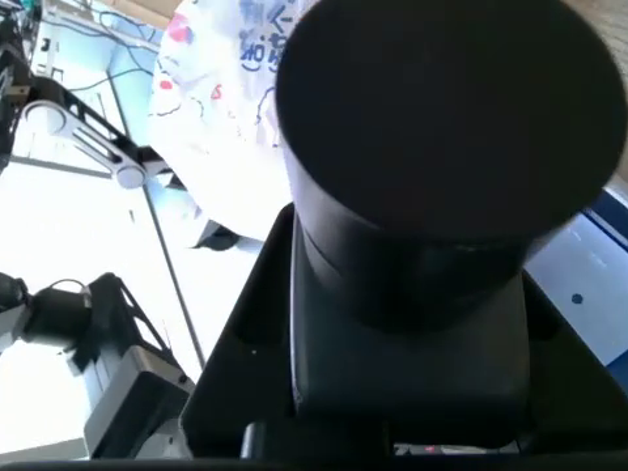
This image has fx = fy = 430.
the spot at (189, 132) to the spot at (156, 233) dist (m): 2.0
the bag near (229, 79) depth estimate (m): 0.4
depth to the spot at (157, 220) (m): 2.2
line length the spot at (122, 418) to the bag near (229, 79) (m): 0.4
the spot at (156, 233) camera range (m): 2.3
